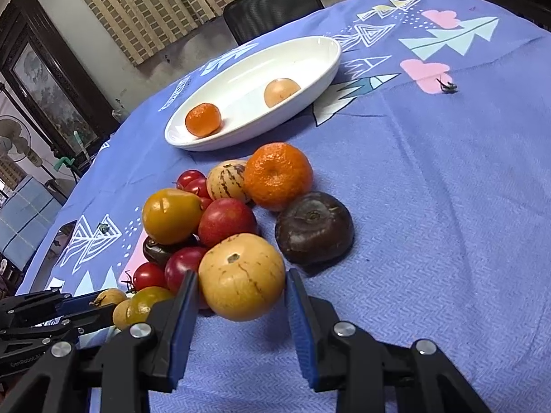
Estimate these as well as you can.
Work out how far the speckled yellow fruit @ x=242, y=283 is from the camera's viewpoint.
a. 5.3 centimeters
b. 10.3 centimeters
b
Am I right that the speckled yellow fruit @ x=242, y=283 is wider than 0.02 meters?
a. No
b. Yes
b
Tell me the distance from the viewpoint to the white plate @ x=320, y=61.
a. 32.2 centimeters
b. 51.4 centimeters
a
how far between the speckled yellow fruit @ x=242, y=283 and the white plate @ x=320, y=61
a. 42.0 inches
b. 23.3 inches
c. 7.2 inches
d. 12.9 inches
d
